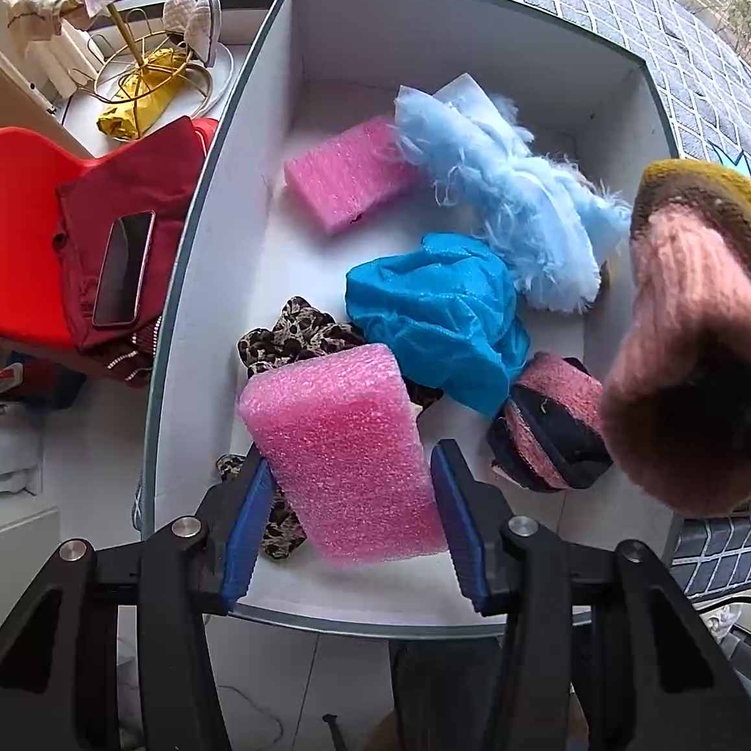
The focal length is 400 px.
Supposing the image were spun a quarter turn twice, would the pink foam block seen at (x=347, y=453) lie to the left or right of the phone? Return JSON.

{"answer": "left"}

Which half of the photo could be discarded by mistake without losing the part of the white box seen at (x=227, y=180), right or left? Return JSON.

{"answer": "right"}

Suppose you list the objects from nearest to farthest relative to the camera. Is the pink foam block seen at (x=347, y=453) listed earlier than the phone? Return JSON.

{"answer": "yes"}

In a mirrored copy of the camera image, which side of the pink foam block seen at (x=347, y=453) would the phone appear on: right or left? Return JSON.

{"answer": "right"}

